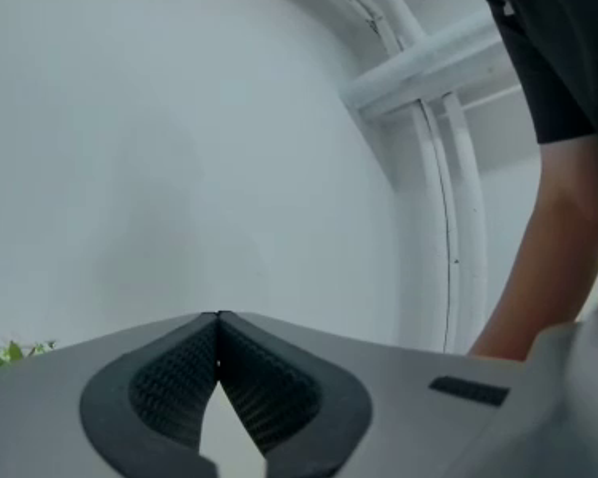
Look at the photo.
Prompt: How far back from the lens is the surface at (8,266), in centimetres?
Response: 26

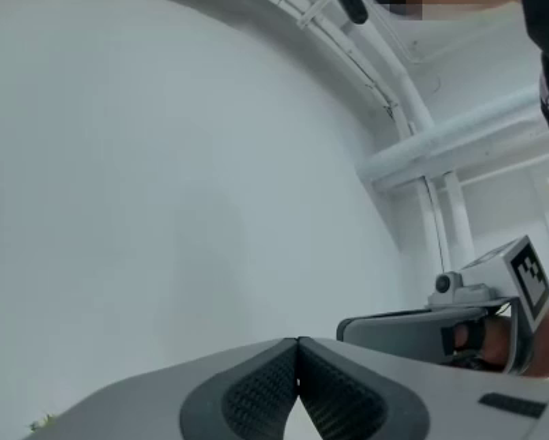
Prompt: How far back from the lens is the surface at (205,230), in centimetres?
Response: 62

